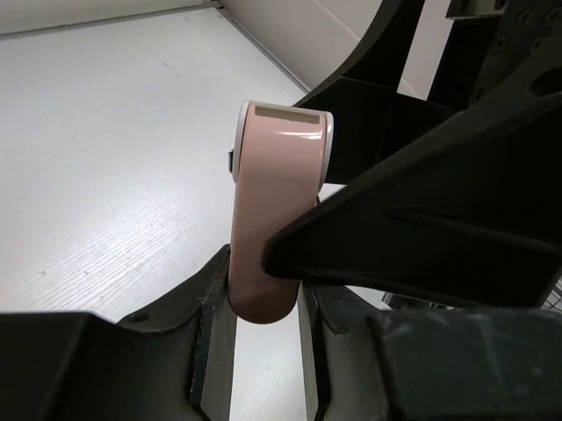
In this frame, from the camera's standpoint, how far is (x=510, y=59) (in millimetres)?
115

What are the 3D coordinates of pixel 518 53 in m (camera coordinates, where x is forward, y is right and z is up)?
(0.112, 0.078, 0.053)

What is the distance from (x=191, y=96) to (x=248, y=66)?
19.6cm

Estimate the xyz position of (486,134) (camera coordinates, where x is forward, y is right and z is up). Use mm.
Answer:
(76, 45, 18)

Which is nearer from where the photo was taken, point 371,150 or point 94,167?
point 371,150

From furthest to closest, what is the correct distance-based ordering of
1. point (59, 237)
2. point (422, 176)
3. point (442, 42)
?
point (442, 42)
point (59, 237)
point (422, 176)

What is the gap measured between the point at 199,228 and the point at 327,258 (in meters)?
0.428

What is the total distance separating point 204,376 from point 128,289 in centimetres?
37.6

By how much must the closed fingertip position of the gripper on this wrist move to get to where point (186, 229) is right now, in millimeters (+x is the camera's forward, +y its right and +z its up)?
(335, -131, -3)

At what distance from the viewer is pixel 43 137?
452mm

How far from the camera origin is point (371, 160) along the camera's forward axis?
6.86 inches

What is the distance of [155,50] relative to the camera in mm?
642

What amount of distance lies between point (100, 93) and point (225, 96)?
0.223m

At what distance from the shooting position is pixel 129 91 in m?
0.562

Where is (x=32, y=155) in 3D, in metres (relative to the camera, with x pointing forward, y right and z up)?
(0.434, -0.320, 0.076)

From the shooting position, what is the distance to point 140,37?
25.22 inches

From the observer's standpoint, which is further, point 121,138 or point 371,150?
point 121,138

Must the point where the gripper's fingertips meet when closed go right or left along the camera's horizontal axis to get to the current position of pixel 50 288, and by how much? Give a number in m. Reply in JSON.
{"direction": "left", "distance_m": 0.247}

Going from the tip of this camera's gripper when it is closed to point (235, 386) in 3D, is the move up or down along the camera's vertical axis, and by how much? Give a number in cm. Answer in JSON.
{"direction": "down", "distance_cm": 18.8}

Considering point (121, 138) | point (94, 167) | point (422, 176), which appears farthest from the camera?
point (121, 138)

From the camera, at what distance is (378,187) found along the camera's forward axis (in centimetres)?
8.1

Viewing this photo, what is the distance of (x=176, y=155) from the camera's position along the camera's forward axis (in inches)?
21.26

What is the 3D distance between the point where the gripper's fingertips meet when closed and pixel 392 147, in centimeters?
8.0

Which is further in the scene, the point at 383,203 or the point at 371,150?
the point at 371,150

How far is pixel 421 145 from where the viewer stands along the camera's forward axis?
8.2 centimetres

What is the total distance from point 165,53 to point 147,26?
7.6 cm

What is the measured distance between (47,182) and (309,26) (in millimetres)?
647
